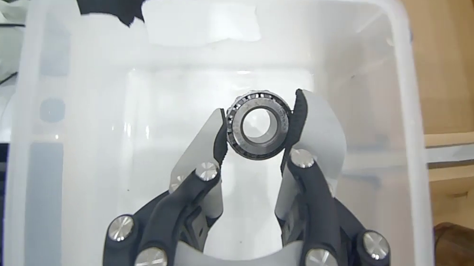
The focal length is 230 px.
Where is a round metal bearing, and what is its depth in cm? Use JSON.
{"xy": [265, 145], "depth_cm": 12.0}
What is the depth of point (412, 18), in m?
0.232
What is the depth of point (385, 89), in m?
0.128
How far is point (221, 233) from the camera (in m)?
0.184
